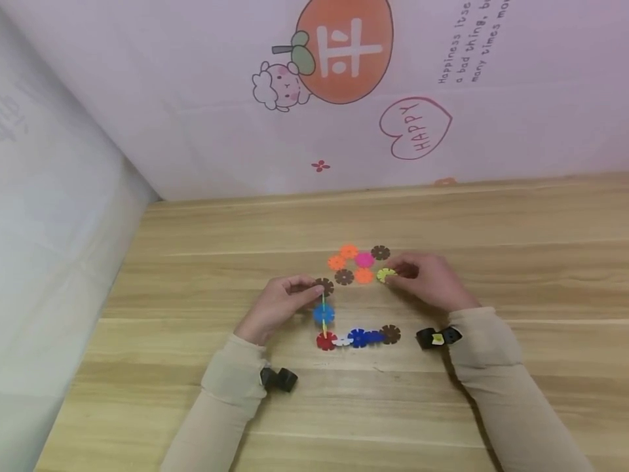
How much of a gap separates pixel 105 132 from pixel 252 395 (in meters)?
0.540

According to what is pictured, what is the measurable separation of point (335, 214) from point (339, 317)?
0.740 ft

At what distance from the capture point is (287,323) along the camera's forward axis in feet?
1.643

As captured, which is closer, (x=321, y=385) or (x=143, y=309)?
(x=321, y=385)

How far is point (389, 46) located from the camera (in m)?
0.408

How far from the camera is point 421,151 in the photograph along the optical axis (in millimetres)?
570

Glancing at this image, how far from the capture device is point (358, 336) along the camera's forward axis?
471mm

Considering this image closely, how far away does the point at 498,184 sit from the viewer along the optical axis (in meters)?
0.623

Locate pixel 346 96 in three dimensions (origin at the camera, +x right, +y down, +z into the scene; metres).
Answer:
(0.047, -0.231, 0.469)

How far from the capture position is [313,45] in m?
0.404

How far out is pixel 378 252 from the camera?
0.570 m

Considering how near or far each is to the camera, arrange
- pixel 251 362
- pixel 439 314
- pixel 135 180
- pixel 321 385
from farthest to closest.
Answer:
pixel 135 180 > pixel 439 314 > pixel 321 385 > pixel 251 362

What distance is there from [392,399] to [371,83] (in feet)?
1.597

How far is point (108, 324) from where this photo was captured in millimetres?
516

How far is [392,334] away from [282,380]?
6.84 inches

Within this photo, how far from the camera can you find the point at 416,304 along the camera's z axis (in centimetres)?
50.4

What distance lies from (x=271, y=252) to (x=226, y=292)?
115mm

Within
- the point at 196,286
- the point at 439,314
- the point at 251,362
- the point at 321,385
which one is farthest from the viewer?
the point at 196,286

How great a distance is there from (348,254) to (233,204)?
11.01 inches

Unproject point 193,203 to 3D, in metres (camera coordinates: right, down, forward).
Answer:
(-0.275, -0.082, 0.688)

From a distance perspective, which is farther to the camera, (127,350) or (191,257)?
(191,257)

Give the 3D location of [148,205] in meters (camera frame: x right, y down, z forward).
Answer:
(-0.394, -0.081, 0.708)

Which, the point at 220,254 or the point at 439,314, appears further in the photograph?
the point at 220,254
